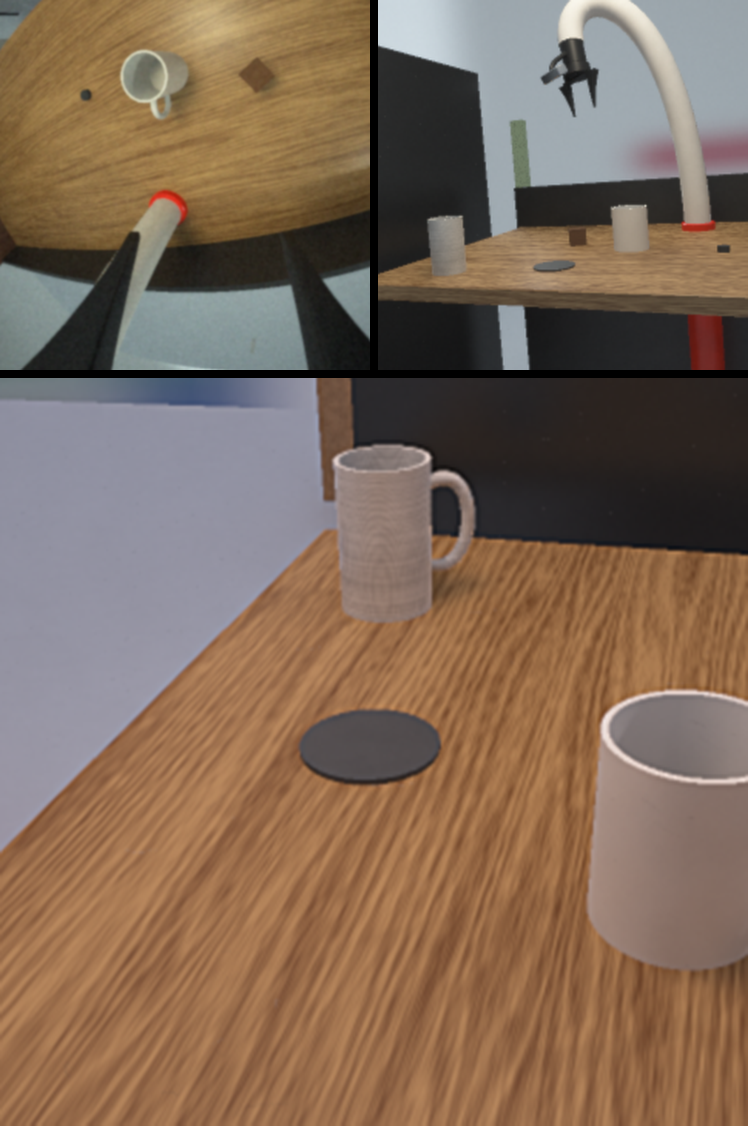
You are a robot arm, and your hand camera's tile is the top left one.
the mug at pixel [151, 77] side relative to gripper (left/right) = left
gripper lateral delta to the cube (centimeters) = 7.4 right
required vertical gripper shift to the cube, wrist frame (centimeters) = 3.0 up
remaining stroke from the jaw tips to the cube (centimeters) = 29.1
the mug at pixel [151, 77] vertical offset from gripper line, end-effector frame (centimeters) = 1.4 up
